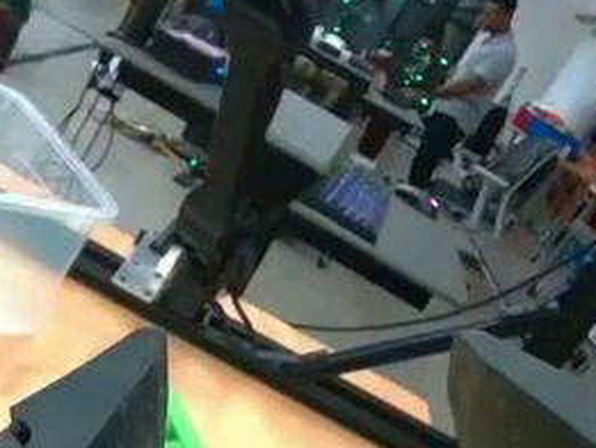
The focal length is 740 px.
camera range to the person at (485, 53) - 5.37 meters
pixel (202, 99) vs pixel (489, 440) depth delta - 1.22 meters
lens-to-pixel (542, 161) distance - 4.99 meters
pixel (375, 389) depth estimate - 0.97 meters
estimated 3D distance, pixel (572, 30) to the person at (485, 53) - 0.69 meters
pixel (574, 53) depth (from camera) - 5.54 meters
